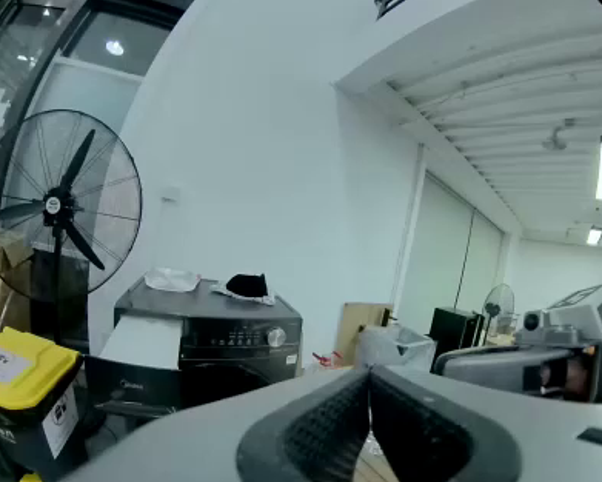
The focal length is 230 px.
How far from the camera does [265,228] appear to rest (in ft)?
5.071

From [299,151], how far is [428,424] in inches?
66.76

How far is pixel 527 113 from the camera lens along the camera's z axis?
1205 mm

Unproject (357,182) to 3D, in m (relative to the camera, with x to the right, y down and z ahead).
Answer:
(0.450, -0.485, 1.829)

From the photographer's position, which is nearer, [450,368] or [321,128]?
[450,368]

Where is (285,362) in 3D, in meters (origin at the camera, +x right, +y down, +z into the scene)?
(-0.071, 0.434, 0.796)

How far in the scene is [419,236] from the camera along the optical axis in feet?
7.757

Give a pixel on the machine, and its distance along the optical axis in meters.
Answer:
(225, 348), 0.704 meters

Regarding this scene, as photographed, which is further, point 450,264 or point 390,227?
point 450,264

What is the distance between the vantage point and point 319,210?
1697mm

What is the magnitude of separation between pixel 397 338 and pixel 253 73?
2367mm

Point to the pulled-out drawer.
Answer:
(139, 341)

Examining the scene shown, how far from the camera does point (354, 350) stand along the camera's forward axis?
187.1 cm

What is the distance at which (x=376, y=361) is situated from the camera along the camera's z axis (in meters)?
1.610

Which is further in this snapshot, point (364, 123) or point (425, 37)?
point (364, 123)

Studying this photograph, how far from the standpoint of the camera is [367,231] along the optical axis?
1889mm

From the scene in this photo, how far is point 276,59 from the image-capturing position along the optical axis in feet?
4.771

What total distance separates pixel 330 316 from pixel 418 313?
1.313 m

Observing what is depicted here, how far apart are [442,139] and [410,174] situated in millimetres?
654
